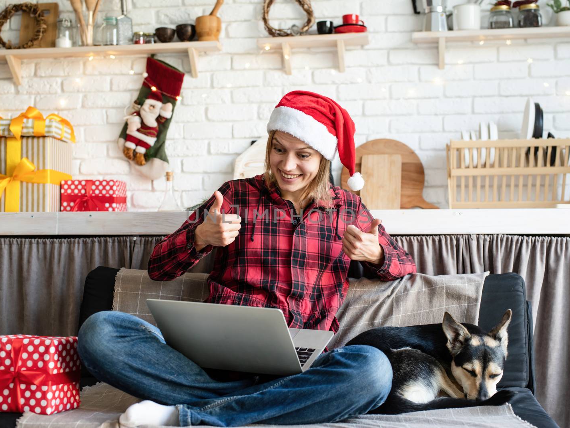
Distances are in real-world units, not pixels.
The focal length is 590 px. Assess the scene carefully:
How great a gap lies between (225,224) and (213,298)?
0.80 feet

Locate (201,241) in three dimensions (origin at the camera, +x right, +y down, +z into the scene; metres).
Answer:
(-0.23, 0.07, 1.59)

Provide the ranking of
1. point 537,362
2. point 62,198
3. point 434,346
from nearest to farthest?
point 434,346 → point 537,362 → point 62,198

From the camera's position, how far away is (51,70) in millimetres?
2863

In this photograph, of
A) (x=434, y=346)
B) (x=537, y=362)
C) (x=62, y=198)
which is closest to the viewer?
(x=434, y=346)

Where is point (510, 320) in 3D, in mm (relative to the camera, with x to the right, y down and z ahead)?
(612, 288, 1600)

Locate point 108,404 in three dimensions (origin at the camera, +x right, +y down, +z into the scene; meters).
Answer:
(-0.44, 0.48, 1.47)

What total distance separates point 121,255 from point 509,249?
51.9 inches

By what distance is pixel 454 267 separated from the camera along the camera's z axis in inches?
76.0

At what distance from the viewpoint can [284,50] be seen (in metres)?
2.67

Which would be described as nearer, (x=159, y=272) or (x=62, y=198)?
(x=159, y=272)

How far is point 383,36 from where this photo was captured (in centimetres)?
269

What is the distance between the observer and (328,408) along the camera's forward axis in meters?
1.28

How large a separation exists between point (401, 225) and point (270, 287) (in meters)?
0.58

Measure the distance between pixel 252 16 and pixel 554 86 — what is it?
1400 mm

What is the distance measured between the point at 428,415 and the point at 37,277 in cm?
144

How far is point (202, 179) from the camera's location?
2.78m

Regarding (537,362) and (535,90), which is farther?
(535,90)

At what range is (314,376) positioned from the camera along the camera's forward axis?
130 centimetres

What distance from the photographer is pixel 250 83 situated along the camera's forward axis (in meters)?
2.77

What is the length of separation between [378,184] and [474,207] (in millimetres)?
419

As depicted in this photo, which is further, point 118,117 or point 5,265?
point 118,117

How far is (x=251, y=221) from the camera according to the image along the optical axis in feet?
5.60
